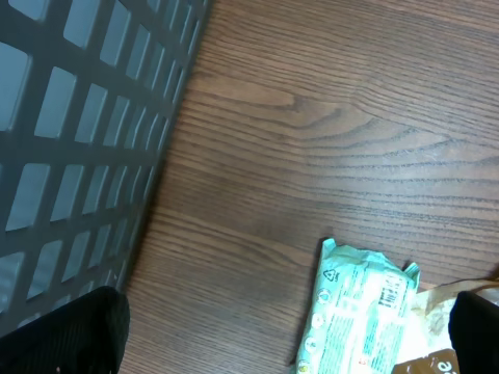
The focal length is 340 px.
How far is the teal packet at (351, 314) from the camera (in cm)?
25.4
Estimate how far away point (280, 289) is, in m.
0.286
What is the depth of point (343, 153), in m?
0.279
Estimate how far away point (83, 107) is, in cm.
16.0
